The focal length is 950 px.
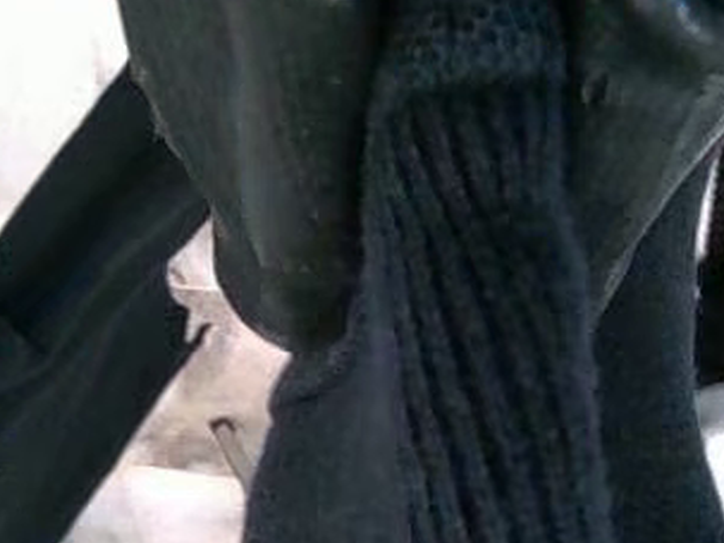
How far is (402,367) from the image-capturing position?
0.059 metres

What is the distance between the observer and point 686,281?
9.5 centimetres

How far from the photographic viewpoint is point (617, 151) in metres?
0.064

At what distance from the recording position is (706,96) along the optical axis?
0.204 feet

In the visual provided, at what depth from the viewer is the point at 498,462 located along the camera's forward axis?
5.6 centimetres

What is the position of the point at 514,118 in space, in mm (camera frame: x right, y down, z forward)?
(9, -9, 58)

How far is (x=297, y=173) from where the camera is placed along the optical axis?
0.224 ft

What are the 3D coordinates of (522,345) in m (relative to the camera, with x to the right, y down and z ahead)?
(0.009, 0.004, 0.056)

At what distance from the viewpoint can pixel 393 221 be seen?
0.194 ft

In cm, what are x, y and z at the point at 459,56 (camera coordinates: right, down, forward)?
(0.6, -1.3, 5.9)

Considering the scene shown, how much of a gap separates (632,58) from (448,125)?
0.012m

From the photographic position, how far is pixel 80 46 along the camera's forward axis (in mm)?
992

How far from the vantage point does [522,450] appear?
5.6cm
